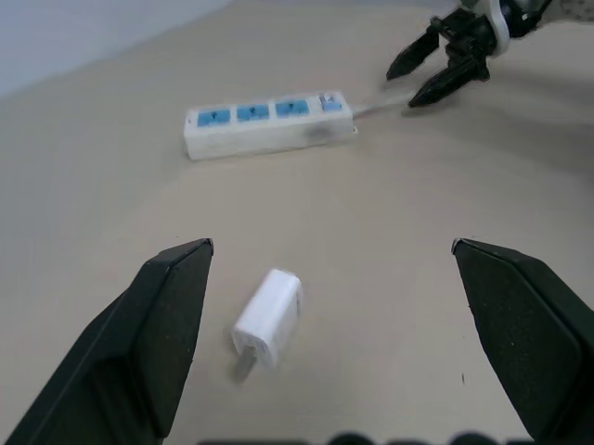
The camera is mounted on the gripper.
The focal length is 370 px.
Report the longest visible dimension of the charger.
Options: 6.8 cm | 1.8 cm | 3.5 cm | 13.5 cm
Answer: 6.8 cm
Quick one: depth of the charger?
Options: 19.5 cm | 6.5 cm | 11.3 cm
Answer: 19.5 cm
